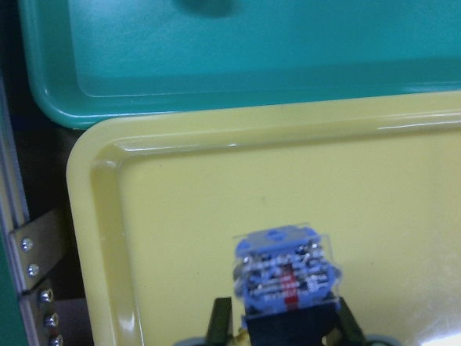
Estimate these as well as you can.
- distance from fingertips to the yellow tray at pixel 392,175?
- 164 millimetres
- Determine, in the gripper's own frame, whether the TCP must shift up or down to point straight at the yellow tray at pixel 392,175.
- up
